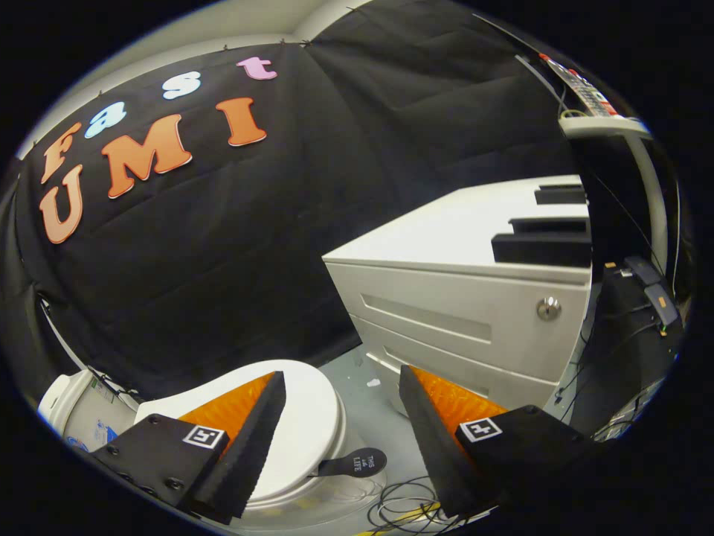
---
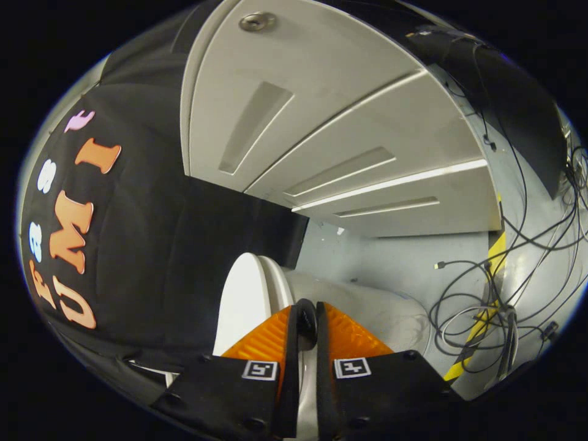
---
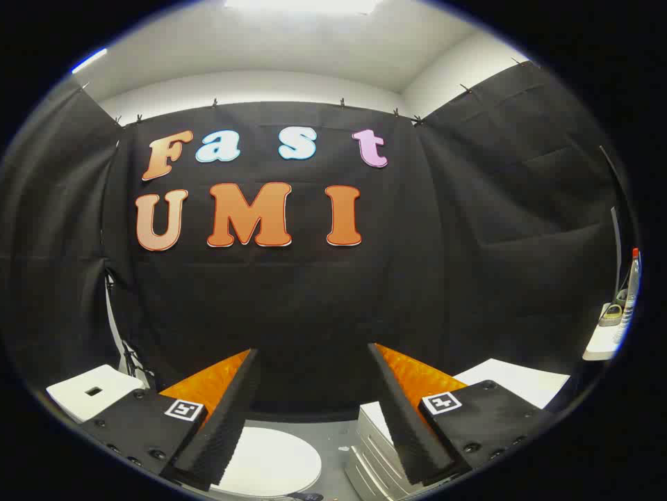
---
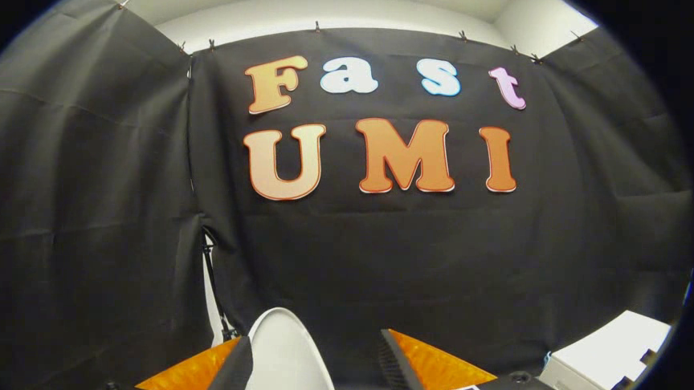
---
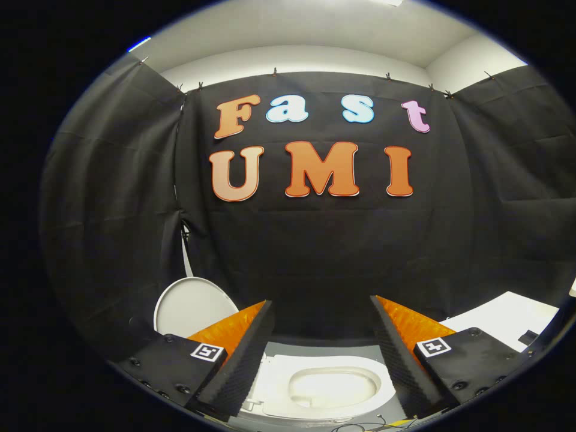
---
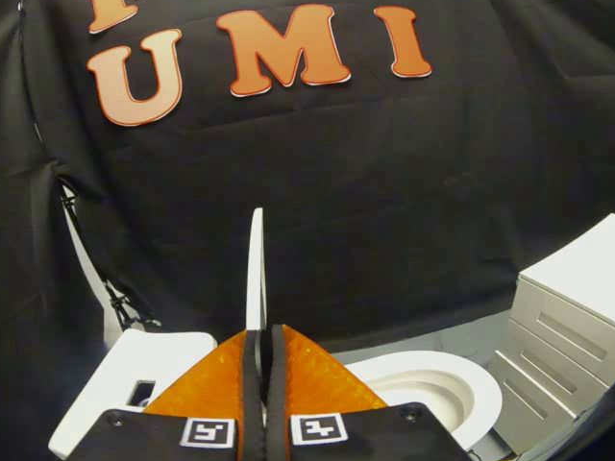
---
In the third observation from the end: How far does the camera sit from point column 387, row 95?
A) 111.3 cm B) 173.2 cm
A
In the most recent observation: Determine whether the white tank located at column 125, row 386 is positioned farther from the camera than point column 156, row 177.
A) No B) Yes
A
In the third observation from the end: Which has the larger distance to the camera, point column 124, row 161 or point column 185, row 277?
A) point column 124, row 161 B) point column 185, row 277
B
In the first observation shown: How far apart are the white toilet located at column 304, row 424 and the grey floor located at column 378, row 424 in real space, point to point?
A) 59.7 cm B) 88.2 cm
A
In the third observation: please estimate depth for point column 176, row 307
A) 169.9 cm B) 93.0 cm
B
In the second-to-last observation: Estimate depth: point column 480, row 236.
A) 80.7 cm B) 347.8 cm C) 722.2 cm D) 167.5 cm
A
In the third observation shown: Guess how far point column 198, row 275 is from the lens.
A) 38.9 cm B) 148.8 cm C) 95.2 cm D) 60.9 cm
C
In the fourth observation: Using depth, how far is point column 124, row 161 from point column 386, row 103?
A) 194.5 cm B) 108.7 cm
B
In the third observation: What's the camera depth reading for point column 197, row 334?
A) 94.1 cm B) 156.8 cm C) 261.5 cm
A
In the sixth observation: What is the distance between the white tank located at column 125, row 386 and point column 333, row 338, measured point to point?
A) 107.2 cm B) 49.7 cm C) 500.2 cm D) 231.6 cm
A
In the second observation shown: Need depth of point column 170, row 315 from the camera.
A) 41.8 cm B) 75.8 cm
B
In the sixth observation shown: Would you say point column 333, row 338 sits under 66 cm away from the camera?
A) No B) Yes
A
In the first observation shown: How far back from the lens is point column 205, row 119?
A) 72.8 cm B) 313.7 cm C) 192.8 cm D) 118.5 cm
A
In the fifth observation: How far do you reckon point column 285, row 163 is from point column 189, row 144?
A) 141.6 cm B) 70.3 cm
B
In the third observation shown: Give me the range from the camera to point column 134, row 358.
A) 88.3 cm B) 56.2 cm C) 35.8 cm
A
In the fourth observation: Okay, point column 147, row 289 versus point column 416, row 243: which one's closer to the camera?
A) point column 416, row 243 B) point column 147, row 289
B
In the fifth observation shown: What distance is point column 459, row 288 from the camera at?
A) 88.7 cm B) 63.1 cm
A
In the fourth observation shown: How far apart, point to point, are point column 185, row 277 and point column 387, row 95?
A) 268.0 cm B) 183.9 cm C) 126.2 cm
C
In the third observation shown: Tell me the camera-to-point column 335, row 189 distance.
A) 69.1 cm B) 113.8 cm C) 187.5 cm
B
